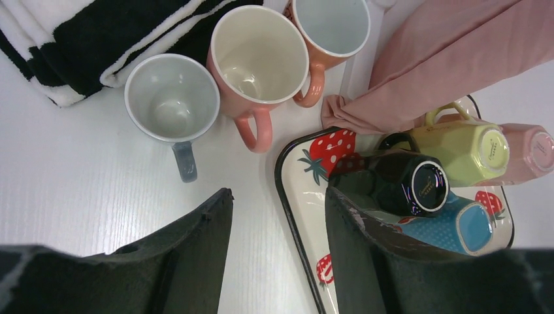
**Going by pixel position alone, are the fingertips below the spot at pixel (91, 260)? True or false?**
False

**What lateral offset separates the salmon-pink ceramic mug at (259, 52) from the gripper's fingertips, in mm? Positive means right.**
-19

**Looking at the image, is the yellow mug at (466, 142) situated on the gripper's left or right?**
right

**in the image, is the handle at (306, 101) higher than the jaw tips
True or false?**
True

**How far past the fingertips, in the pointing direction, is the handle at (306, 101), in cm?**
13.2

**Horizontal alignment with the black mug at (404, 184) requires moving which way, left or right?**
right

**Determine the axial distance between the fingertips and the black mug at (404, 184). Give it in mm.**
59

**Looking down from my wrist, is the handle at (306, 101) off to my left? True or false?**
False

